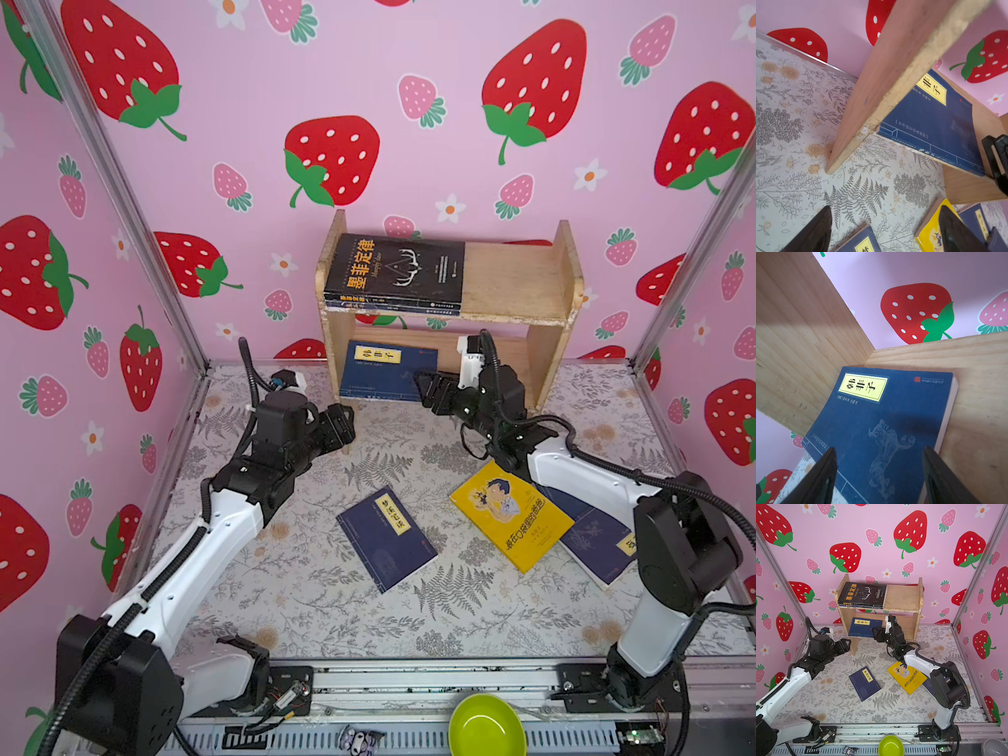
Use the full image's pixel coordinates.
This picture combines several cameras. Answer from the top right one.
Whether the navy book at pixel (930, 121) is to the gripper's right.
yes
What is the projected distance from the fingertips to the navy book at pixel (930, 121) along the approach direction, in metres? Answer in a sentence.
Depth-wise, along the approach, the navy book at pixel (930, 121) lies in front of the fingers by 0.116 metres.
